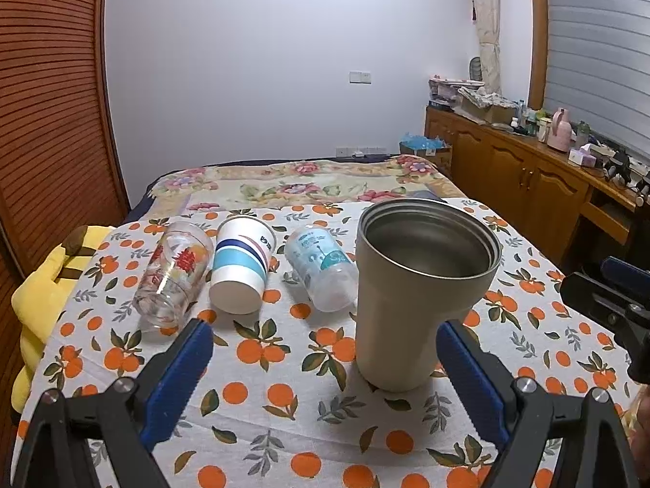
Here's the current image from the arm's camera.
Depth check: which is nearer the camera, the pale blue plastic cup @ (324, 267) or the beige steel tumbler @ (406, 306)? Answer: the beige steel tumbler
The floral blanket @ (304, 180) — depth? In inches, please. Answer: roughly 50.5 in
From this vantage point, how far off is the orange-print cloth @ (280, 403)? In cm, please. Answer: roughly 20.6 cm
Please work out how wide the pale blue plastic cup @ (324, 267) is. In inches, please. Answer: roughly 2.0 in
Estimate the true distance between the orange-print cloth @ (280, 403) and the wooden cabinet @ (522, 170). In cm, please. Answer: roughly 168.4 cm
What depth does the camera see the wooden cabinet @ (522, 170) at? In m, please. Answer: roughly 1.353 m
